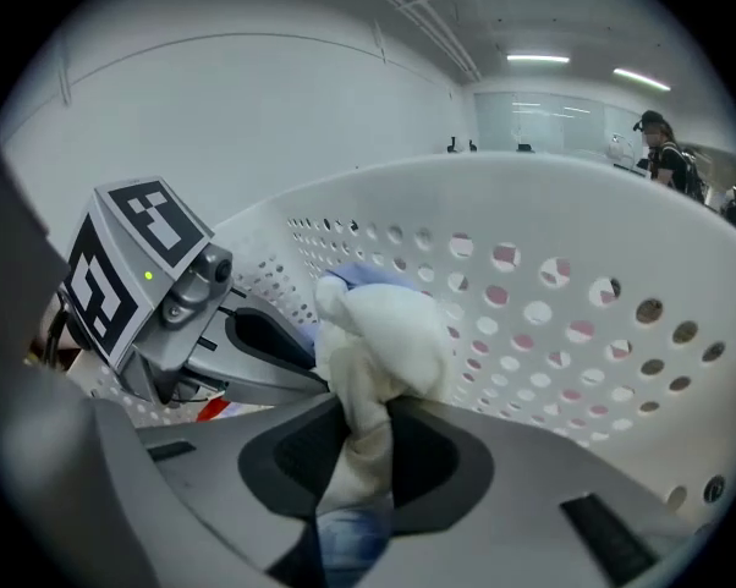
Please report the distance between the lens and point (x=284, y=176). Report lengths in centimetres. Just the number.
99.1

Give me the direct distance from point (x=419, y=142) to point (x=287, y=157). Report lengths in centimetres. Just the number.
188.0

From this vantage point, how far off is point (x=287, y=157)? Report lengths in centimetres. Just the number.
95.8

Of the two, point (x=294, y=335) and point (x=419, y=142), which one is farther back?
point (x=419, y=142)

Is it point (x=235, y=360) or point (x=239, y=188) that's farther from the camera?
point (x=239, y=188)

Please tell me the depth of point (x=209, y=263) as seen from the camera. Report lengths in centimetres. Just the number.
8.9

Tell me the distance between point (x=209, y=263) and point (x=239, y=188). Report lengths in centimetres. Just the number.
111.7

